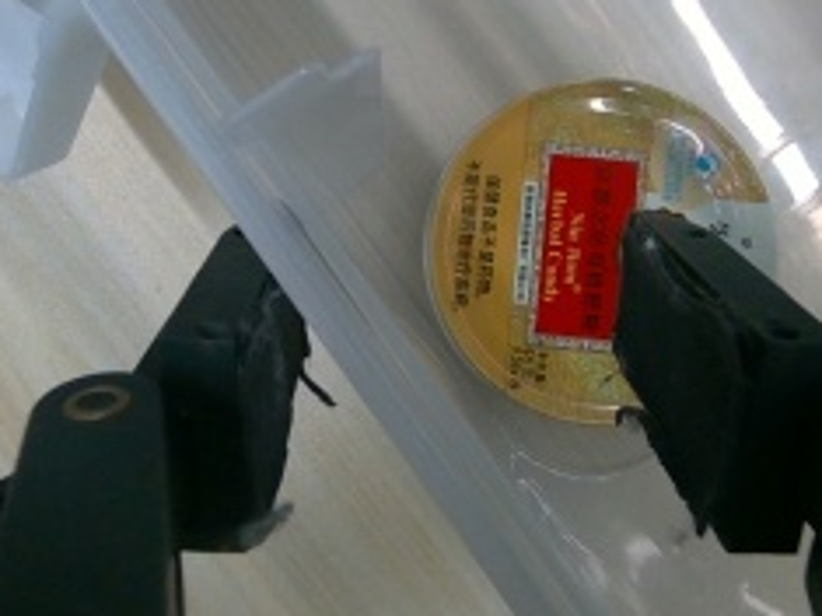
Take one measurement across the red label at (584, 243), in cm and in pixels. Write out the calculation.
Physical size ≈ 3.6 cm
Edge pixels: (574, 336), (594, 159)
Size in pixels = √((594 − 574)² + (336 − 159)²) = 178 px
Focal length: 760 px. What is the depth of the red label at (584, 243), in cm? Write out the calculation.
Distance = focal length × physical size / size in pixels = 760 × 3.6 / 178 = 15.4 cm
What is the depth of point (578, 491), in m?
0.175
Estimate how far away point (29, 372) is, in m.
0.177
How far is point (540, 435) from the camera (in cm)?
17.6
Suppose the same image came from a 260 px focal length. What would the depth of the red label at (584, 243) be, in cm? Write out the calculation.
Distance = focal length × physical size / size in pixels = 260 × 3.6 / 178 = 5.3 cm
